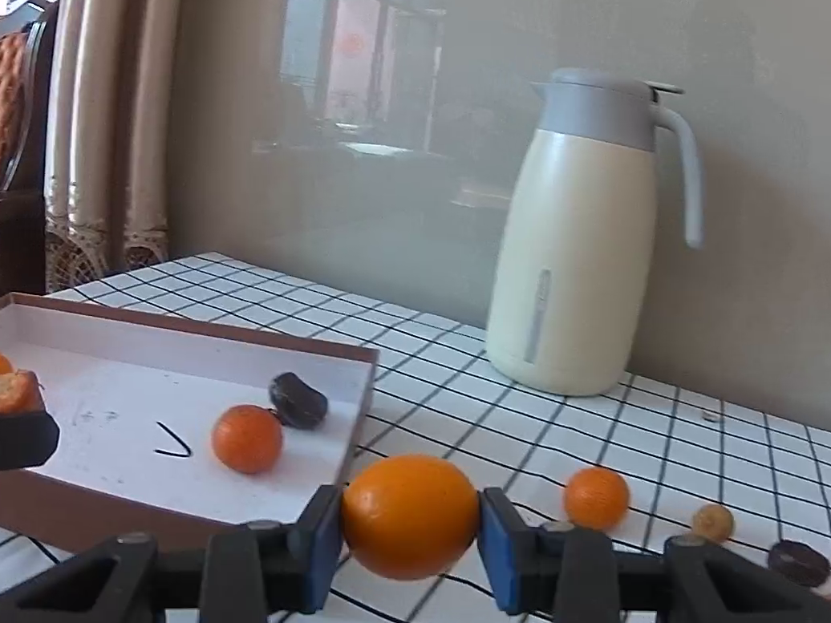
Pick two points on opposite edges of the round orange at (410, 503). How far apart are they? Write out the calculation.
Physical size ≈ 3.0 cm
Opposite edges: (410, 455), (410, 580)
Size in the image = 580 - 455 = 125 px
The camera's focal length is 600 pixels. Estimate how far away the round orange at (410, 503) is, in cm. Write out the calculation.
Depth = focal length × physical size / size in the image = 600 × 3.0 / 125 = 14.4 cm
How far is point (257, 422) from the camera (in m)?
0.344
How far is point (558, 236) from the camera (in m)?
0.468
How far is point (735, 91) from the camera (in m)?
0.477
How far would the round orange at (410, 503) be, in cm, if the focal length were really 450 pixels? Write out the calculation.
Depth = focal length × physical size / size in the image = 450 × 3.0 / 125 = 10.8 cm
